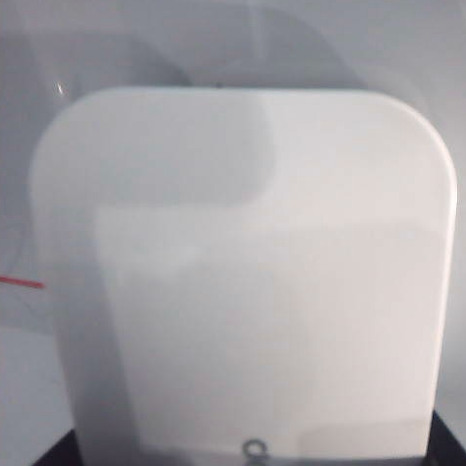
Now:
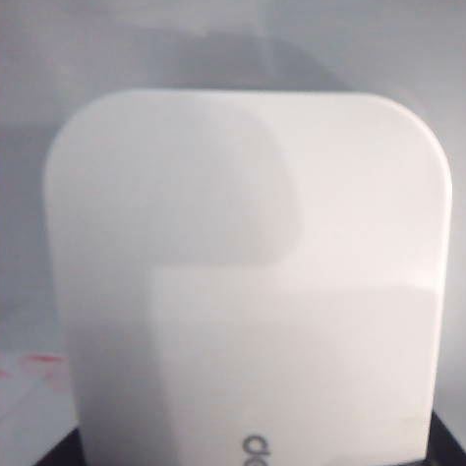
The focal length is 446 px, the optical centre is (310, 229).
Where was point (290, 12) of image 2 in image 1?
out of view
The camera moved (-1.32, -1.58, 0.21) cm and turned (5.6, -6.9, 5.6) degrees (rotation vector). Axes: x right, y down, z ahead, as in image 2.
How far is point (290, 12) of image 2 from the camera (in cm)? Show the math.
Same point in image 1: out of view, so can't triangulate
Depth by eye ≈ 12.9 cm
